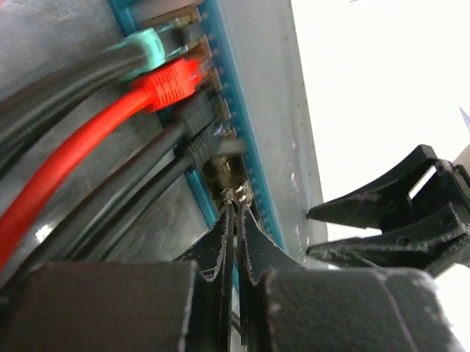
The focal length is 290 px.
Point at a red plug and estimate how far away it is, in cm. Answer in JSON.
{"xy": [172, 83], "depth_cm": 10.0}
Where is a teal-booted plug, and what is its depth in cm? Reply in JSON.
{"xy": [147, 38], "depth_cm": 8.9}
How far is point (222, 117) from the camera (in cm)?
13.3
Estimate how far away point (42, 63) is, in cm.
8.4
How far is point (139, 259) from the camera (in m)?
0.116
